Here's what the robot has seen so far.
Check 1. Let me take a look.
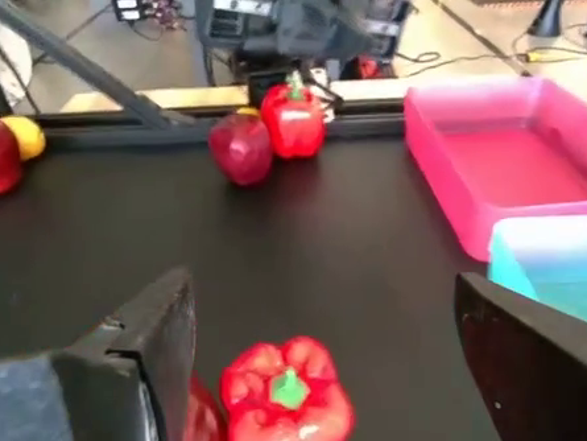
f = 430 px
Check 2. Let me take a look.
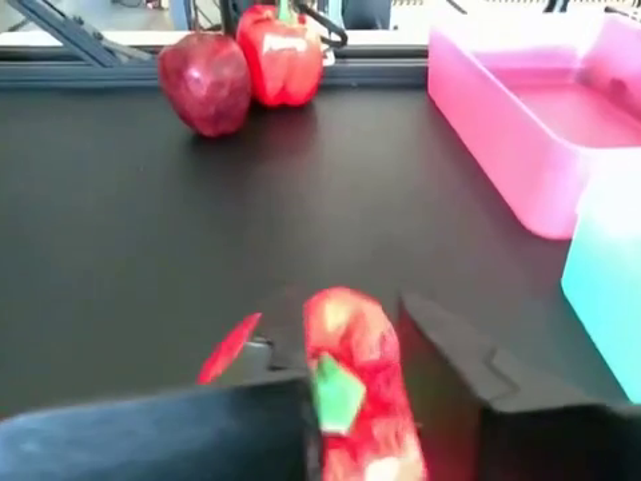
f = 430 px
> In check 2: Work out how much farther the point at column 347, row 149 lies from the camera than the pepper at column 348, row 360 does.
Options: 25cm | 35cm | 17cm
25cm
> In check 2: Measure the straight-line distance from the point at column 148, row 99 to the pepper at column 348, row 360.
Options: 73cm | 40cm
40cm
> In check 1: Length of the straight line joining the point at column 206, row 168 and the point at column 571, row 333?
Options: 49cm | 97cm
49cm
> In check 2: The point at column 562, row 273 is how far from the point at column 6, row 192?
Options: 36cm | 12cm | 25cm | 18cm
36cm
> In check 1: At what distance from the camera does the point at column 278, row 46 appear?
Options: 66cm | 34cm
34cm
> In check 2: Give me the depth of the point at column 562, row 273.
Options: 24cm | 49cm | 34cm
24cm
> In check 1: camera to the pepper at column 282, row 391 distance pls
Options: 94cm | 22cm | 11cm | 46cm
22cm
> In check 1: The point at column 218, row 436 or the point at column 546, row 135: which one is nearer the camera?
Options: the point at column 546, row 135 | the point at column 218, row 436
the point at column 218, row 436
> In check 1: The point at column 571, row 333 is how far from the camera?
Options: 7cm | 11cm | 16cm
7cm
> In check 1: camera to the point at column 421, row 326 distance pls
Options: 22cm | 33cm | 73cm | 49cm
33cm
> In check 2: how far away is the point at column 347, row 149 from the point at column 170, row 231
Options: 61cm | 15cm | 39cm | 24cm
15cm
